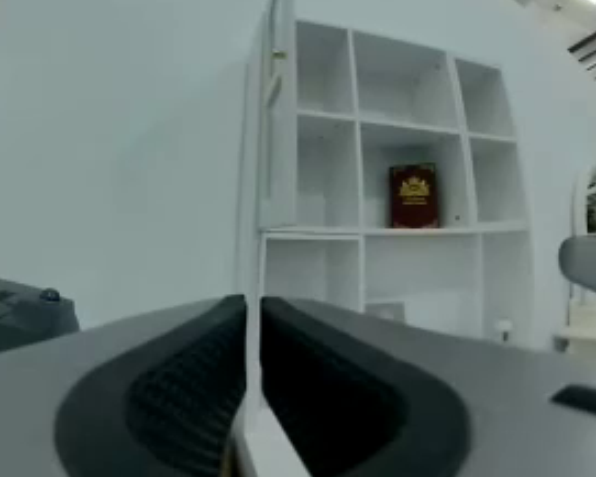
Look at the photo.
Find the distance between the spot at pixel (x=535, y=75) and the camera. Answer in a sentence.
Relative to the camera, the spot at pixel (x=535, y=75) sits at a depth of 162.5 cm.
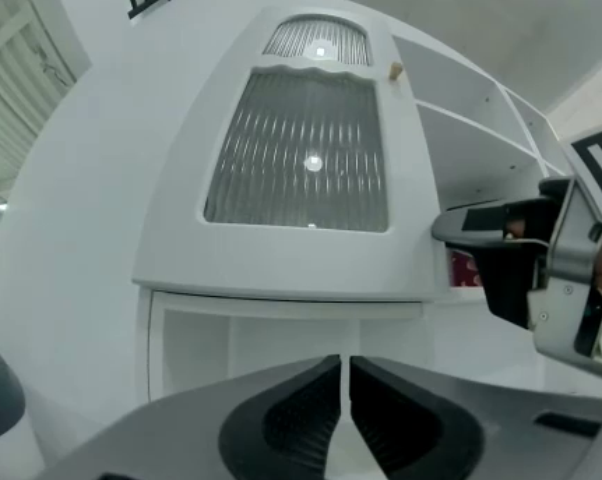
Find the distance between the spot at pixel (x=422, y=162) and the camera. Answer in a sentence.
Relative to the camera, the spot at pixel (x=422, y=162) sits at a depth of 22.2 cm.
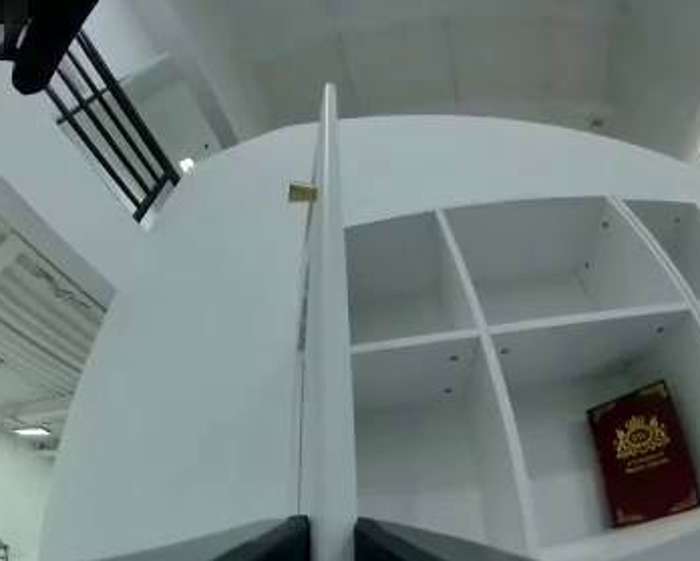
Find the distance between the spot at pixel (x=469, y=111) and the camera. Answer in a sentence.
Relative to the camera, the spot at pixel (x=469, y=111) sits at a depth of 459.9 cm.
